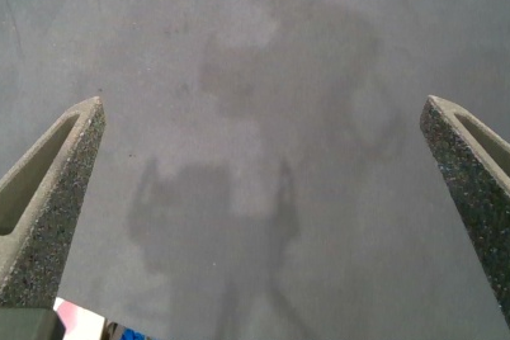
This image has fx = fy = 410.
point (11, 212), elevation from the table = 9.5 inches
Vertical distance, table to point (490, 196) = 9.5 inches
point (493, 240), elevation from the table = 9.5 inches
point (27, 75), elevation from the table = 0.0 inches
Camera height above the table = 13.0 inches
